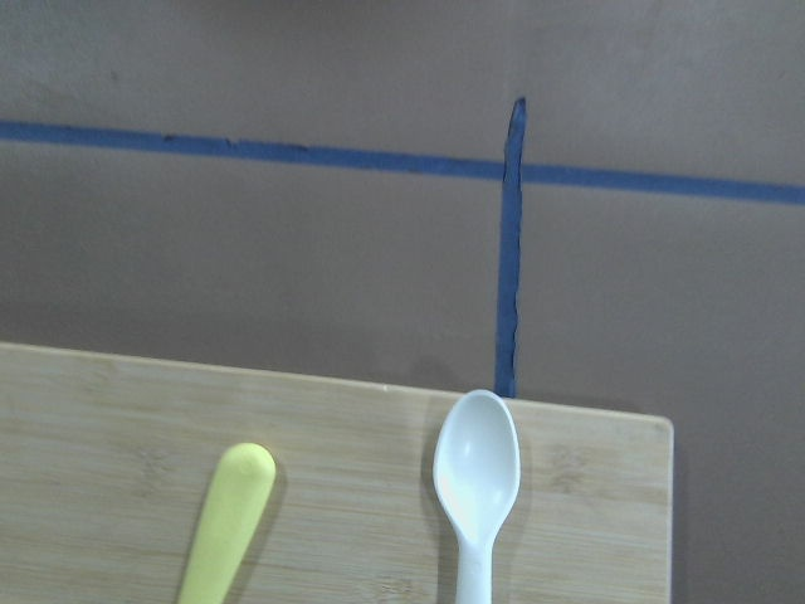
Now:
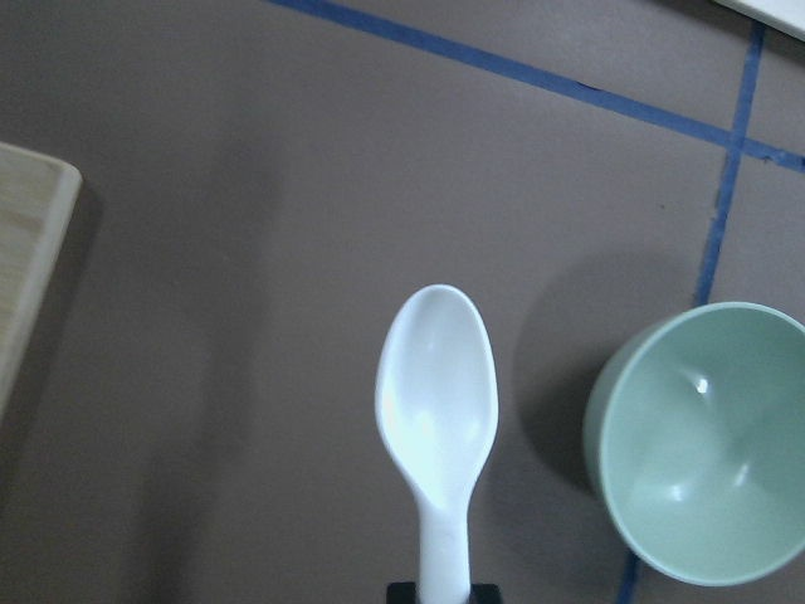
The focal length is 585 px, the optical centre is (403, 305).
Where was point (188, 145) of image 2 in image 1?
[756, 373]
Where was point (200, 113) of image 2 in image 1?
[759, 337]
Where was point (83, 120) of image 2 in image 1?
[650, 368]
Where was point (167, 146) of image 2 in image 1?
[737, 379]
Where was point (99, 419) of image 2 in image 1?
out of view
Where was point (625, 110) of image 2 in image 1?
out of view
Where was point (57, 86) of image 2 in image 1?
[616, 338]
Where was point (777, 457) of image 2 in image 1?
out of view
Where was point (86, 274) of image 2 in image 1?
[695, 539]
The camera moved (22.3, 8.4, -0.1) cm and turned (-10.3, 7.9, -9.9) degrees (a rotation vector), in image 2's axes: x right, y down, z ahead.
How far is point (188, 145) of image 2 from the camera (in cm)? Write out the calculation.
In image 1: (756, 373)
Lens distortion: small
Without the rotation = (756, 373) rotated by (10.3, -7.9, 9.9) degrees = (644, 315)
Parallax in x = 644 - 188 = 456 px
Pixels from centre = 644 - 403 = 241 px
Depth = (focal length × move right - pixels from centre × move ahead) / parallax = (585 × 22.3 - 241 × (-0.1)) / 456 = (13045.5 - (-24.1)) / 456 = 13069.6 / 456 = 28.7 cm
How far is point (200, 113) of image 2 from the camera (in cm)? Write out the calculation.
In image 1: (759, 337)
Lens distortion: small
Without the rotation = (759, 337) rotated by (10.3, -7.9, 9.9) degrees = (655, 283)
Parallax in x = 655 - 200 = 455 px
Pixels from centre = 655 - 403 = 252 px
Depth = (focal length × move right - pixels from centre × move ahead) / parallax = (585 × 22.3 - 252 × (-0.1)) / 455 = (13045.5 - (-25.2)) / 455 = 13070.7 / 455 = 28.7 cm
